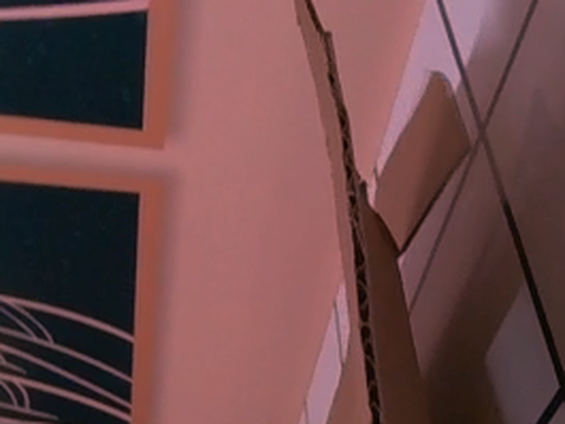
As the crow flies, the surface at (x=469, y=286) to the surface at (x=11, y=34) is 250 mm.
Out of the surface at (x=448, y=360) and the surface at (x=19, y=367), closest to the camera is the surface at (x=448, y=360).
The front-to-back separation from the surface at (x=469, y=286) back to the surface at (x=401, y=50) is 132 mm.
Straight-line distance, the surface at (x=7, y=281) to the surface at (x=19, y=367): 85 mm.
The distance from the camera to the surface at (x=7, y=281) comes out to 520 mm.
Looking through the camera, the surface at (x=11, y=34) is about 404 mm away.
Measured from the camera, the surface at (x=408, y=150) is 351 mm away.
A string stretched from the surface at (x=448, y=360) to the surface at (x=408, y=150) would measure 104 mm.
